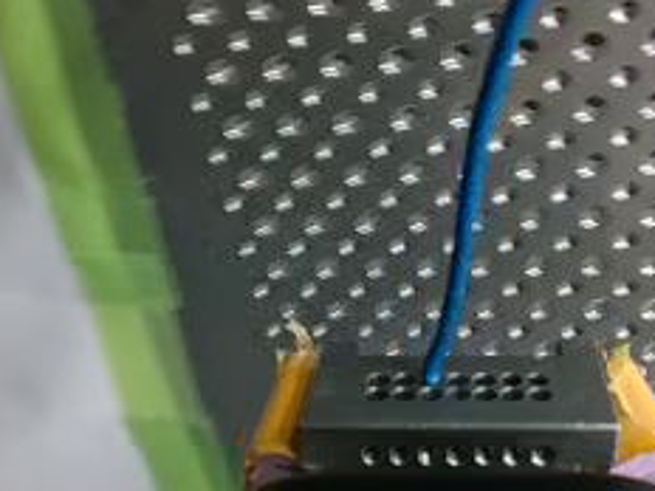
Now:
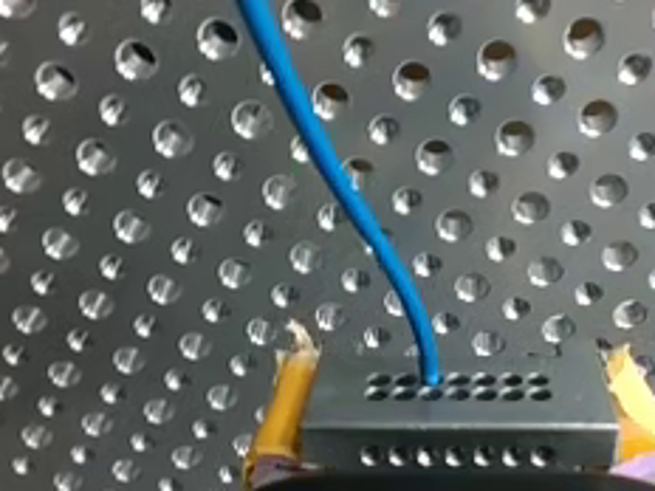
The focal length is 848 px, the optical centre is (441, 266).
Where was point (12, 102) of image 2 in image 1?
[358, 70]
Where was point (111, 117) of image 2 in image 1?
[424, 92]
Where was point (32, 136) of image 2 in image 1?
[363, 96]
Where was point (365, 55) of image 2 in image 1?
[624, 79]
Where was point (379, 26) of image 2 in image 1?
[642, 62]
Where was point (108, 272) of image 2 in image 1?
[385, 201]
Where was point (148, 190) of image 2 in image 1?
[433, 148]
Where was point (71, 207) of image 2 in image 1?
[374, 150]
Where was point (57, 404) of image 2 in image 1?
[316, 290]
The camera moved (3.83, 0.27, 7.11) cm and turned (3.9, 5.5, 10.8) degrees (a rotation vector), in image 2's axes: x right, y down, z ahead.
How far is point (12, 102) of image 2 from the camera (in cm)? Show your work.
Same point in image 1: (358, 70)
Lens distortion: small
With the camera's turn undone = (358, 70) rotated by (-3.9, -5.5, -10.8) degrees = (247, 154)
Parallax in x = 247 - 12 = 235 px
Pixels from centre = 247 - 441 = -194 px
Depth = (focal length * move right - pixels from centre * move ahead) / parallax = (848 * 3.83 - (-194) * 7.11) / 235 = (3247.84 - (-1379.34)) / 235 = 4627.18 / 235 = 19.7 cm
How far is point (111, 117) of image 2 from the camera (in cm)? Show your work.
Same point in image 1: (424, 92)
Lens distortion: small
With the camera's turn undone = (424, 92) rotated by (-3.9, -5.5, -10.8) degrees = (316, 164)
Parallax in x = 316 - 111 = 205 px
Pixels from centre = 316 - 441 = -125 px
Depth = (focal length * move right - pixels from centre * move ahead) / parallax = (848 * 3.83 - (-125) * 7.11) / 205 = (3247.84 - (-888.75)) / 205 = 4136.59 / 205 = 20.2 cm
